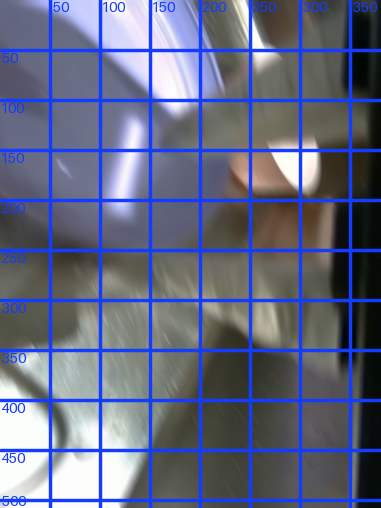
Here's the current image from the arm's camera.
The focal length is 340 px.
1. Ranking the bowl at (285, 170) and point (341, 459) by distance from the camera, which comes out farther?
The bowl at (285, 170).
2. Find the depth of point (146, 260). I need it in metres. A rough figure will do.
~0.19 metres.
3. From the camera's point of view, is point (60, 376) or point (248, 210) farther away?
Point (248, 210).
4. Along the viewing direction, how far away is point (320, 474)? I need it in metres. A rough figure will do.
~0.15 metres.
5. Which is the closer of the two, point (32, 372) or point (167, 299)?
Point (32, 372).
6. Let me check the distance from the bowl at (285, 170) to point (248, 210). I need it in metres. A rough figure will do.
~0.04 metres.
